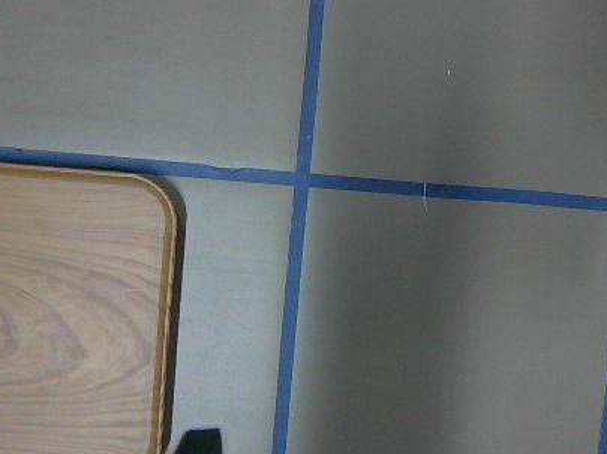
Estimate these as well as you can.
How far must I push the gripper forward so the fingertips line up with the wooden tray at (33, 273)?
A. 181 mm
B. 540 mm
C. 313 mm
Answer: C
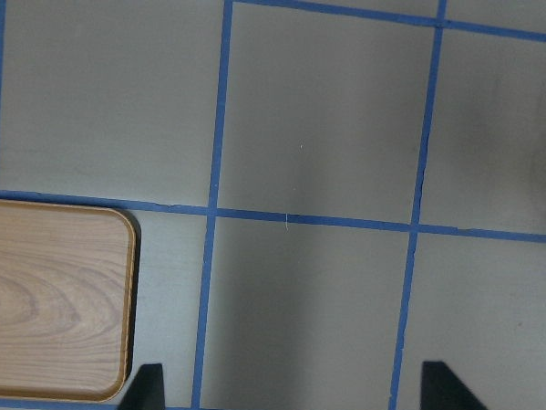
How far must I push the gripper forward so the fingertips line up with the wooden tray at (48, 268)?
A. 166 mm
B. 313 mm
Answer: B
